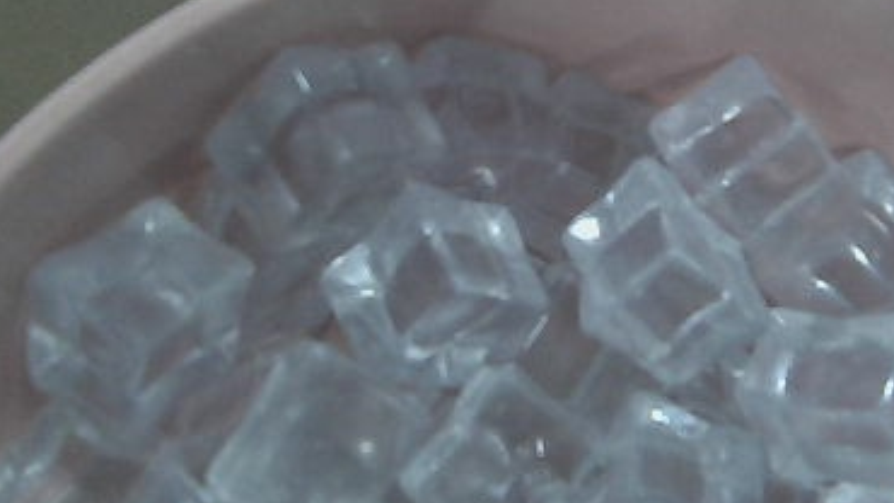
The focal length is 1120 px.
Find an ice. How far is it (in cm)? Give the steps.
Location: (668, 296)
Endpoints: (588, 210), (728, 357)
Size in pixels = sqrt((728 - 588)^2 + (357 - 210)^2) = 203 px
True size ≈ 3.1 cm
Distance from the camera = focal length * true size / size in pixels = 1120 * 3.1 / 203 = 17.1 cm
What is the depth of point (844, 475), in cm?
16.8
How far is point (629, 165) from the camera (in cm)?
16.9
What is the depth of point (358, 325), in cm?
15.5
